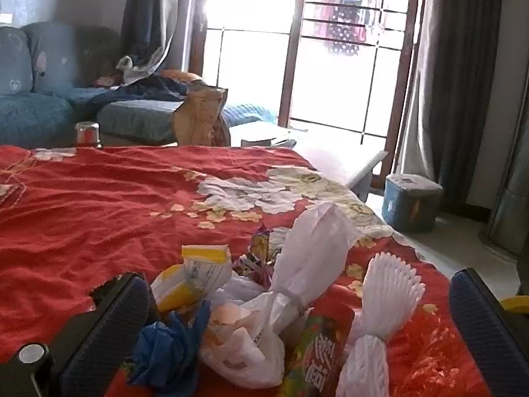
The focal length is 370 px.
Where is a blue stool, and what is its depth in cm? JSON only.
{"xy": [412, 204], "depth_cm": 181.8}
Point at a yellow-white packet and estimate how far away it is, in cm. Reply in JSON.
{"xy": [199, 269], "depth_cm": 29.1}
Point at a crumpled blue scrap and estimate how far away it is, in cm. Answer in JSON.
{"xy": [166, 353], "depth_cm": 20.3}
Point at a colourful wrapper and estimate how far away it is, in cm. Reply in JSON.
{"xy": [315, 359], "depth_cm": 23.0}
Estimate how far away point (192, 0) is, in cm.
254.0
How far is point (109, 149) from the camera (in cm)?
71.6
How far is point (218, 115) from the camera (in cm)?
116.0
